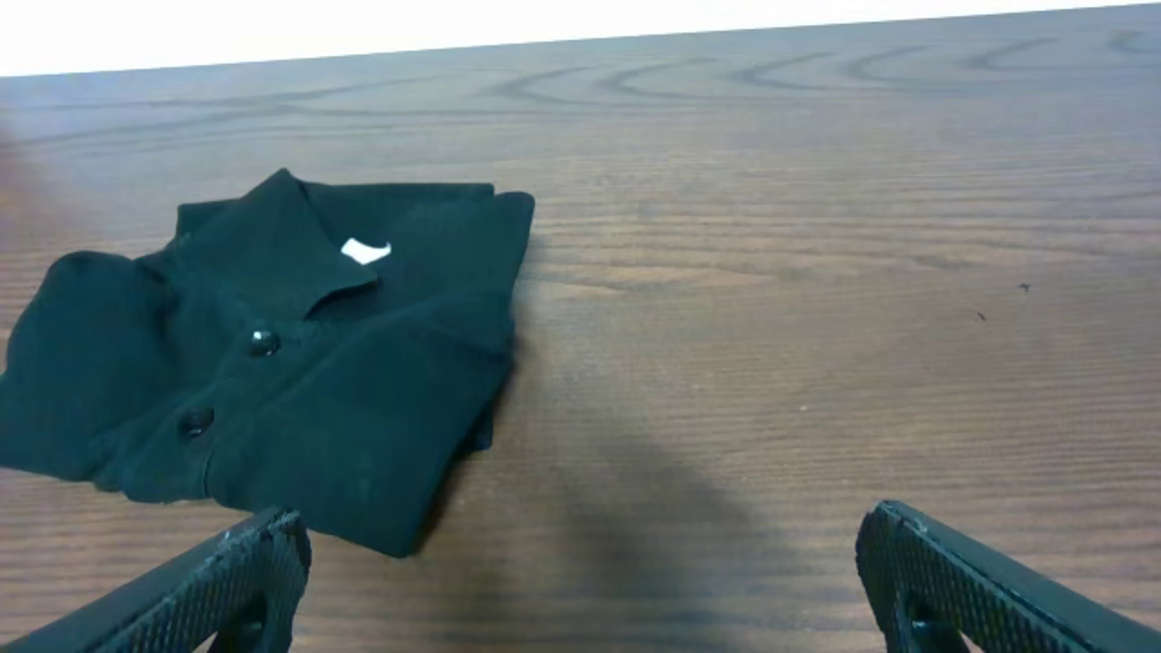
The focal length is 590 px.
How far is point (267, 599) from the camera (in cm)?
8.3
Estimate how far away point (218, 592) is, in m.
0.072
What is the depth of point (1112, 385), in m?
0.266
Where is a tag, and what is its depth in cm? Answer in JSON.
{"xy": [356, 251], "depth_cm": 31.1}
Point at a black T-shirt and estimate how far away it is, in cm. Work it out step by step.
Pixel: (256, 372)
Opposite edges: (43, 285), (500, 383)
Apparent span = sqrt((500 - 43)^2 + (383 - 285)^2) = 467 px
Real span: about 19.2 cm
Depth = focal length * real span / apparent span = 590 * 19.2 / 467 = 24.3 cm
